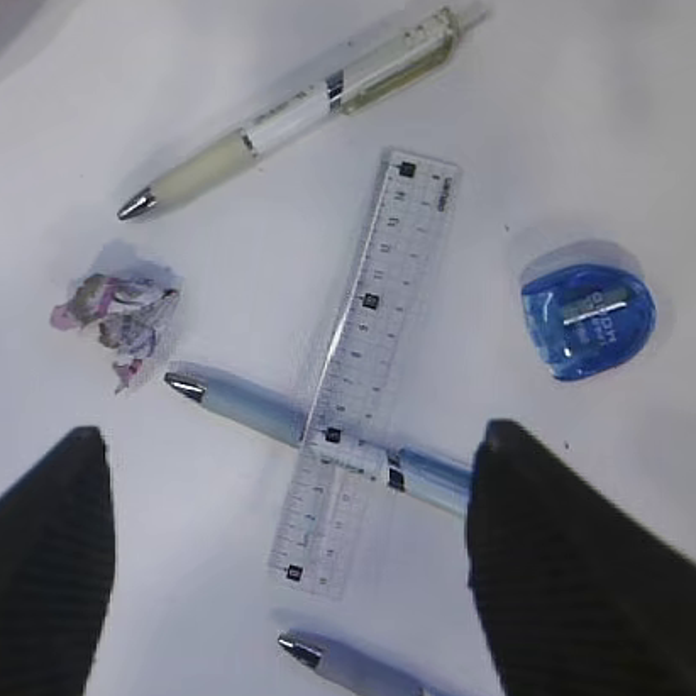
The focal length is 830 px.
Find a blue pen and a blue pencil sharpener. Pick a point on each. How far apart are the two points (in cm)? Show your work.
Blue pen: at (241, 400), depth ≈ 30.2 cm
Blue pencil sharpener: at (586, 314), depth ≈ 28.5 cm
Offset in the image plane ≈ 12.4 cm
Depth offset = 30.2 - 28.5 = 1.7 cm
Straight-line distance = √(offset in the image plane² + depth offset²) = √(12.4² + 1.7²) = 12.5 cm
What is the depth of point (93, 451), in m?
0.108
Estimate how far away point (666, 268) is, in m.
0.301
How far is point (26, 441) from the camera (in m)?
0.315
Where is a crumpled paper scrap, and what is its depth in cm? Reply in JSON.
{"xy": [116, 310], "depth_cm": 28.8}
